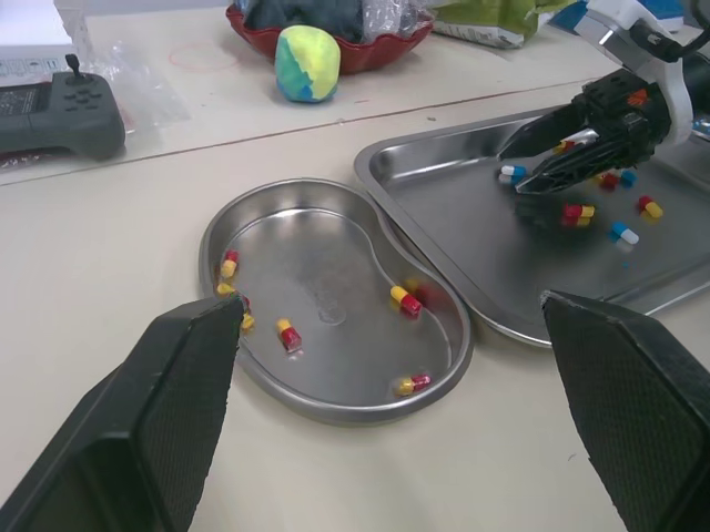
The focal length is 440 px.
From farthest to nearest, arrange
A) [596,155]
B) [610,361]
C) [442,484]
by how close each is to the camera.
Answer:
[596,155]
[442,484]
[610,361]

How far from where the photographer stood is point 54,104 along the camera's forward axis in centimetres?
31.0

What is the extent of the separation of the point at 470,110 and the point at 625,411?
420 mm

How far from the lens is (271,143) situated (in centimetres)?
37.0

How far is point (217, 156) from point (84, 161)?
0.100 meters

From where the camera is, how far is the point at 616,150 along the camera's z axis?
0.294 m

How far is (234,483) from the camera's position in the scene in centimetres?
16.7

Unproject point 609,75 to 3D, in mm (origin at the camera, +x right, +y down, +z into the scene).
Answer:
(180, -138, 308)

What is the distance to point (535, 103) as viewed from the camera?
463 mm

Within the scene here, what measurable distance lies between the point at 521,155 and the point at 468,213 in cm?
8.6

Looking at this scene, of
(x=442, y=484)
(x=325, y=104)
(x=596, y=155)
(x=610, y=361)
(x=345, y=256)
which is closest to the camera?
(x=610, y=361)

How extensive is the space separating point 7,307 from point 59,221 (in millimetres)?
76

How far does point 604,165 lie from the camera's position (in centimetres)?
30.4

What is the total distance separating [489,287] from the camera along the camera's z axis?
26.1 centimetres

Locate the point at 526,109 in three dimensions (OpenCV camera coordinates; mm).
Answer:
(176, -166, 452)

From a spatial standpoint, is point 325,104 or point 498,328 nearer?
point 498,328

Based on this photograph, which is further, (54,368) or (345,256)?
(345,256)

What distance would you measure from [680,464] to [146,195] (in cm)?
32.3

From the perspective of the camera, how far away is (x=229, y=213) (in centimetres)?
26.7

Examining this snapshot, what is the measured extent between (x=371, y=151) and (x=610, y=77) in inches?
7.03

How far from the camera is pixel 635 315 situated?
2.96 inches

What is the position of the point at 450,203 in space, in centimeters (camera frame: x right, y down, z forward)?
(6.9, -4.8, 32.4)

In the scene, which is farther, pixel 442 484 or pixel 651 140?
pixel 651 140
